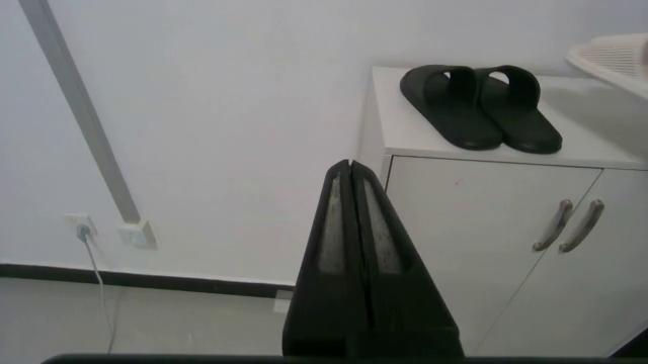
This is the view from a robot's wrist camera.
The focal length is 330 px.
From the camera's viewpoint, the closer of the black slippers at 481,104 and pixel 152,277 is the black slippers at 481,104.
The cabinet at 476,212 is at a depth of 37.7 centimeters.
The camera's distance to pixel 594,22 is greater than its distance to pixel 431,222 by 10.5 centimeters.
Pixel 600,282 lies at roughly 45.9 centimeters from the camera.
